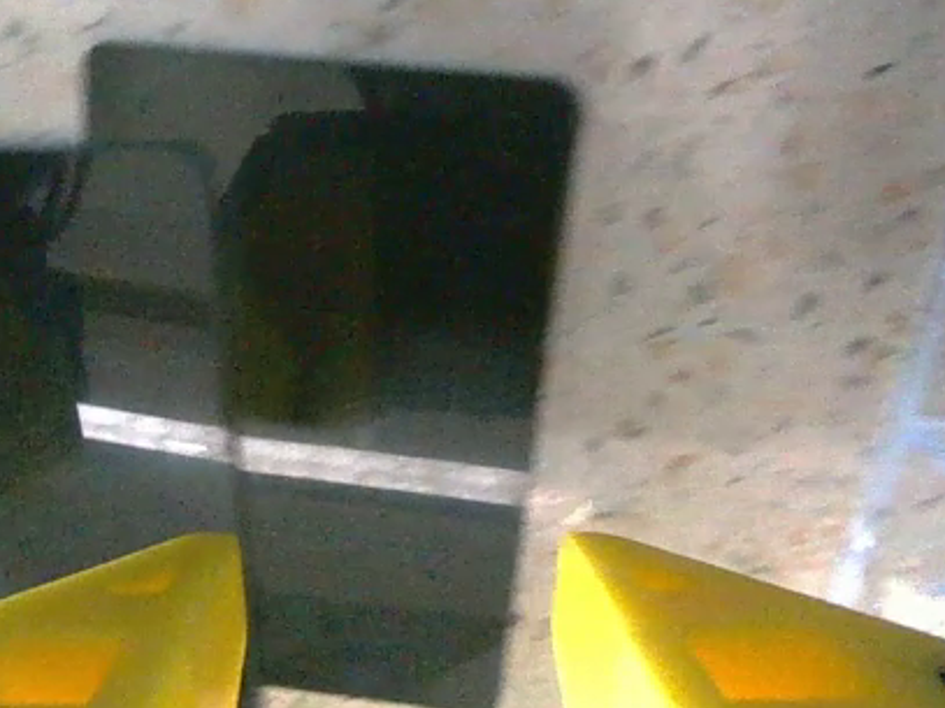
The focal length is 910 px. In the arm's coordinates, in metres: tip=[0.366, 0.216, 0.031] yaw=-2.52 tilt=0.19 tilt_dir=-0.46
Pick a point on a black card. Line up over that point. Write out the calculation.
Black card: at (337, 326)
Where the gripper would land: (411, 475)
Error right in the picture ≈ -0.008 m
Error up in the picture ≈ 0.019 m
Picture right, in the arm's axes = (cos(yaw), sin(yaw)) = (cos(-2.52), sin(-2.52)) = (-0.813, -0.582)
Picture up, in the arm's axes = (-sin(yaw), cos(yaw)) = (0.582, -0.813)
Move = error right · picture right + error up · picture up = -0.008 · (-0.813, -0.582) + 0.019 · (0.582, -0.813) = (0.018, -0.011) m
New position = tip + move = (0.366, 0.216) + (0.018, -0.011) = (0.384, 0.205) m
Length of the move = √(0.018² + (-0.011)²) = 0.021 m
Already lined up (within 0.02 m)? 0.021 ≥ 0.02, so no
